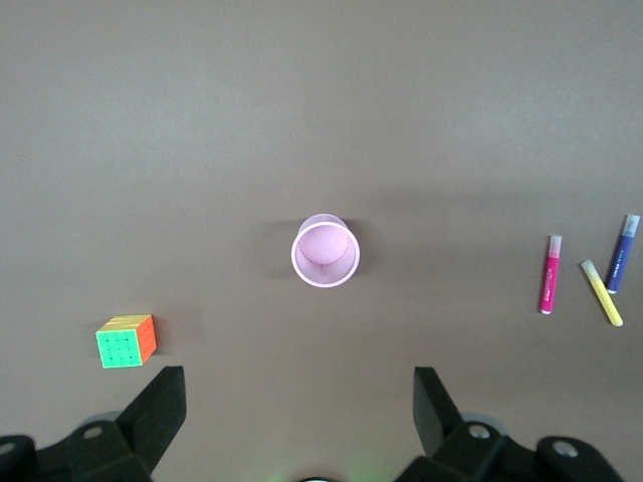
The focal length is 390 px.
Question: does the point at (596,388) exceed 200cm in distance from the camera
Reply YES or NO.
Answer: NO

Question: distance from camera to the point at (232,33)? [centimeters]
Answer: 54.2cm from the camera.

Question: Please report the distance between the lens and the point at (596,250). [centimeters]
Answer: The point at (596,250) sits about 62.3cm away.

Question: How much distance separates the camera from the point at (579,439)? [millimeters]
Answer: Close to 695mm.

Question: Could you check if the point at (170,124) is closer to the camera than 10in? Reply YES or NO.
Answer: NO

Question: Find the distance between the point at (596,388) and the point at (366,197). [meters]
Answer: Around 0.530m.

